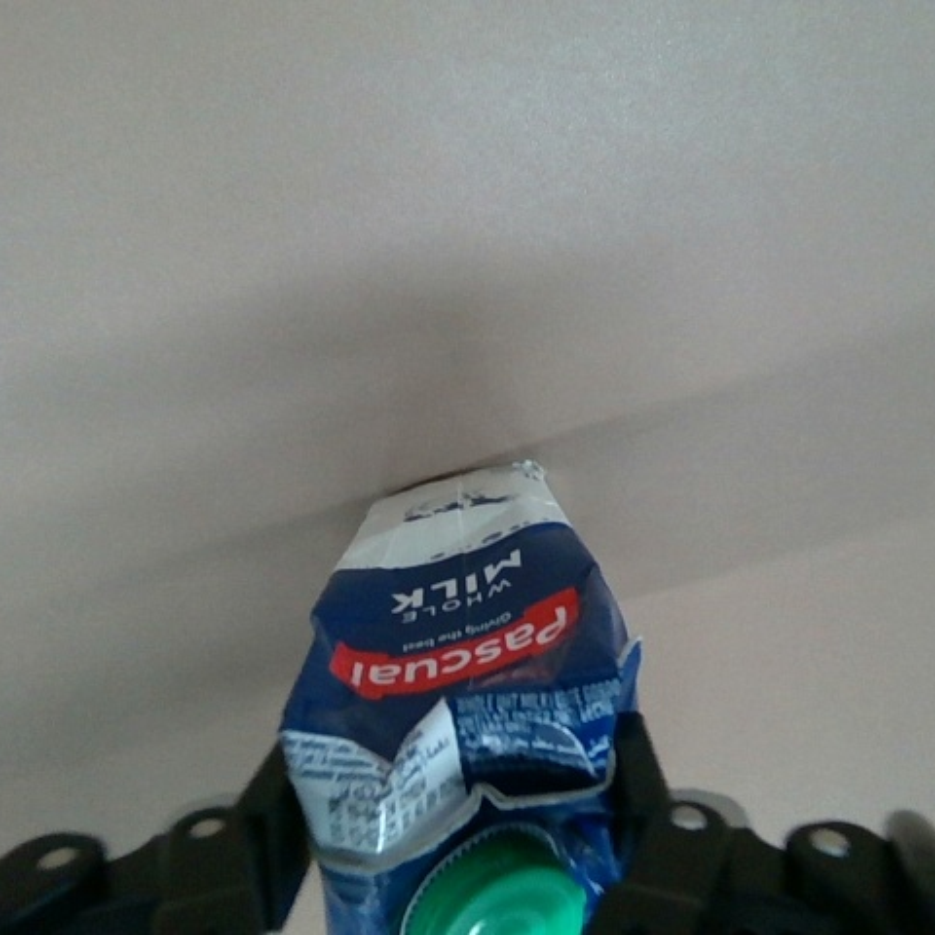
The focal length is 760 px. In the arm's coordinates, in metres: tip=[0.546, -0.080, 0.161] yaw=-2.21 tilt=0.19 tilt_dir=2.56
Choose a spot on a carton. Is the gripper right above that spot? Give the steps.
Carton: at (466, 673)
Spot straight below the gripper: (467, 744)
Gap right in the picture ≈ 0.001 m
Gap up in the picture ≈ 0.021 m
Picture right, in the arm's axes = (cos(yaw), sin(yaw)) = (cos(-2.21), sin(-2.21)) = (-0.597, -0.803)
Picture up, in the arm's axes = (-sin(yaw), cos(yaw)) = (0.803, -0.597)
Move = gap right · picture right + gap up · picture up = 0.001 · (-0.597, -0.803) + 0.021 · (0.803, -0.597) = (0.016, -0.013) m
Target = tip + move = (0.546, -0.080) + (0.016, -0.013) = (0.562, -0.093) m
Length of the move = √(0.016² + (-0.013)²) = 0.021 m
Lined up (within 0.02 m)? 0.021 ≥ 0.02, so no
